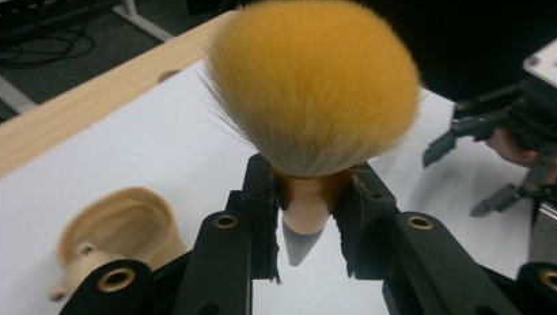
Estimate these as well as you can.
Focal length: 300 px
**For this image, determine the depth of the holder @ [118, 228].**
245 mm.

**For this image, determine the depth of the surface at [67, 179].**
311 mm.

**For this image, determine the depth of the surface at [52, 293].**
167 mm.

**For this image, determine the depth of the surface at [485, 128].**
283 mm.

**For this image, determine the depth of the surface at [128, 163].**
335 mm.

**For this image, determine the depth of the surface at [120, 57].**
1404 mm.

